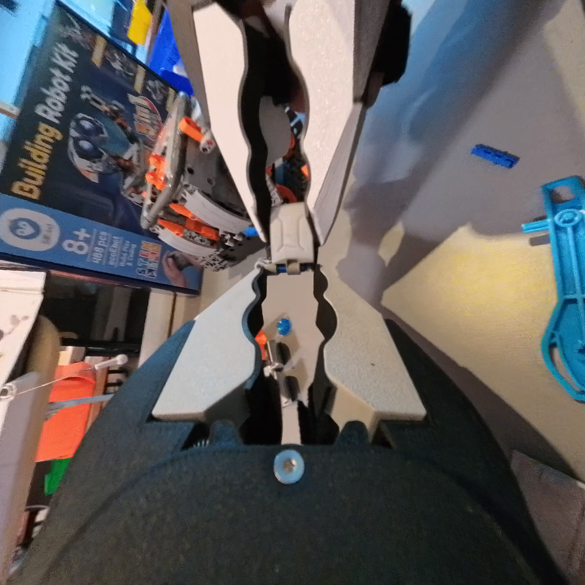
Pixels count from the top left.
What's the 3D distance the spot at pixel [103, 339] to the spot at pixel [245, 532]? ~1528 mm
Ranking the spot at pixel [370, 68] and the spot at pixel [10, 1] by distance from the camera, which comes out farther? The spot at pixel [10, 1]
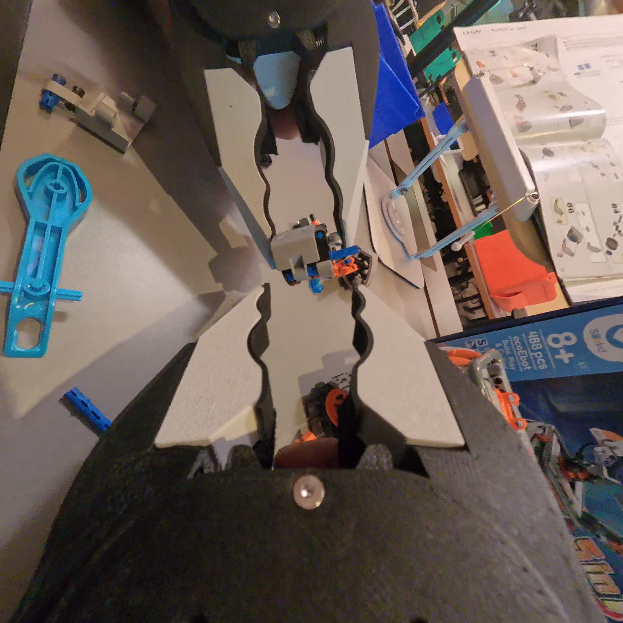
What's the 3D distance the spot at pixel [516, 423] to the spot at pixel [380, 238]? ~291 mm
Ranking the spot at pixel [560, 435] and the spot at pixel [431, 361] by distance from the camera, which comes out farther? The spot at pixel [560, 435]
